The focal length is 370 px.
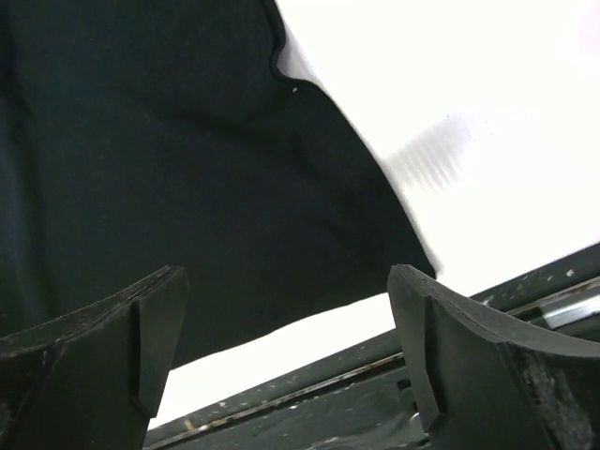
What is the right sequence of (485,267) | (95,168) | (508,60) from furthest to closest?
1. (95,168)
2. (485,267)
3. (508,60)

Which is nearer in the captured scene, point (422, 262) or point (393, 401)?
point (422, 262)

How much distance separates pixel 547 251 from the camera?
0.663 ft

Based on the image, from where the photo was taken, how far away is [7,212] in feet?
1.106

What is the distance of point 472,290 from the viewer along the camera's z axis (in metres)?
0.234

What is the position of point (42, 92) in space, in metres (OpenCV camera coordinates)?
(-0.197, -0.102, 0.276)

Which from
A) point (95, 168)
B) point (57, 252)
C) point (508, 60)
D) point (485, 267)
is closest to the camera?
point (508, 60)

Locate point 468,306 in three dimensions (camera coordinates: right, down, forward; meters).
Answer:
(0.044, 0.021, 0.096)

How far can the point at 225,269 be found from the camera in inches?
10.94

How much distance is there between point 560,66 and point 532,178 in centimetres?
5.4

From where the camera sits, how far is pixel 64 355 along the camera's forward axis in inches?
2.89

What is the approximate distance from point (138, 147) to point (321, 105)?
0.460 ft

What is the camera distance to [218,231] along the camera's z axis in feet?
0.878

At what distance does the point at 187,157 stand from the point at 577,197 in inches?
9.20

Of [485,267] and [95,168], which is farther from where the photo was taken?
[95,168]

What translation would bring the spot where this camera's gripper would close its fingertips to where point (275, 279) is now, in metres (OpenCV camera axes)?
(-0.014, 0.019, 0.118)

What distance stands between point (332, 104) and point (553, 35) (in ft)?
0.359

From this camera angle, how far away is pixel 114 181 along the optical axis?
28.3 cm

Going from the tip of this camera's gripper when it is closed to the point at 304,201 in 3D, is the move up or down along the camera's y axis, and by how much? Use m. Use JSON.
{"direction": "up", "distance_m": 0.036}

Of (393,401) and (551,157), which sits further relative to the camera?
(393,401)

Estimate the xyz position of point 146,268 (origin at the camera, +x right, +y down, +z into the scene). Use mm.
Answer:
(-130, 35, 305)

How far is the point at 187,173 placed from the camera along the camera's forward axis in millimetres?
259

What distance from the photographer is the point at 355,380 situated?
27.6 cm

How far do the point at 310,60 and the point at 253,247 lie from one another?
0.128 m

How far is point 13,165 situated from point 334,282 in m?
0.291

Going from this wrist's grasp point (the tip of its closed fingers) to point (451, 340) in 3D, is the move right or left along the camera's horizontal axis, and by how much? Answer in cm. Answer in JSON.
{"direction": "right", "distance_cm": 4.3}

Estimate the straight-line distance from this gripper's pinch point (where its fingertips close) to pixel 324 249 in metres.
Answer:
0.099
